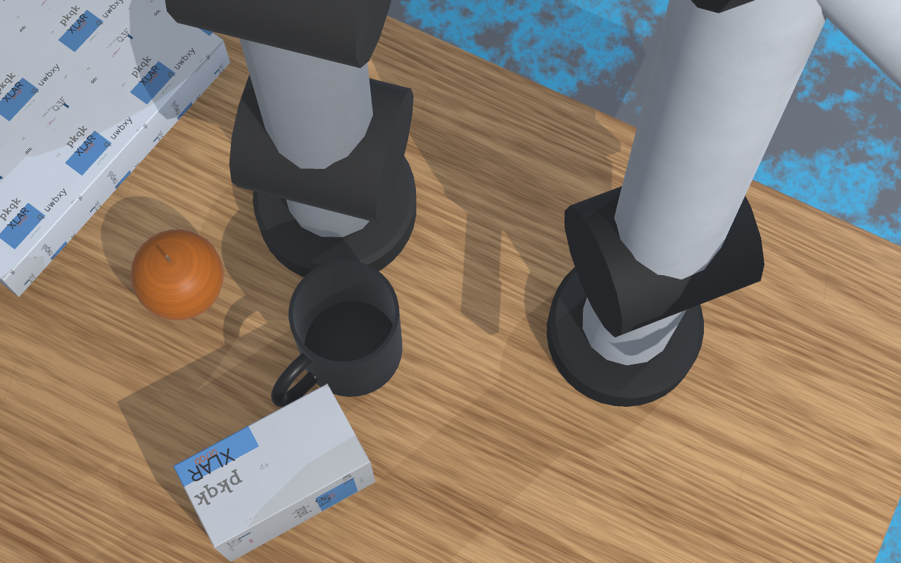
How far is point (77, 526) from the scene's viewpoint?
0.984 meters

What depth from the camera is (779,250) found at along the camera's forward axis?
41.51 inches

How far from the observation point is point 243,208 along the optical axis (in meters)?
1.062

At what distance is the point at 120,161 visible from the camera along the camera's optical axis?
1042 millimetres

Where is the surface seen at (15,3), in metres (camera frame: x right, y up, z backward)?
(-0.341, 0.218, -1.072)

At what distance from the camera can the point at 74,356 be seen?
102.3 centimetres

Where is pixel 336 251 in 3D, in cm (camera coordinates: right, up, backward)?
(-8.5, 2.2, -101.4)

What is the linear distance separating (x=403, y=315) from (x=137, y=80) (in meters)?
0.274

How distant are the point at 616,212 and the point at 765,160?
1.037 metres

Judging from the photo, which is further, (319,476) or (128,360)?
(128,360)

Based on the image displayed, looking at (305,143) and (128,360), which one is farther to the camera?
(128,360)

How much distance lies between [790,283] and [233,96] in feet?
1.515

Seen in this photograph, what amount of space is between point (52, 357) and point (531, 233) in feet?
1.229

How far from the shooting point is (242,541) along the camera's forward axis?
93.3 centimetres

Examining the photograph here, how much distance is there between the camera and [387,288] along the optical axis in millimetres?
953

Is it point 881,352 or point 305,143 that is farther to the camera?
point 881,352

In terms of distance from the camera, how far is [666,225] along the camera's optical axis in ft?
2.425
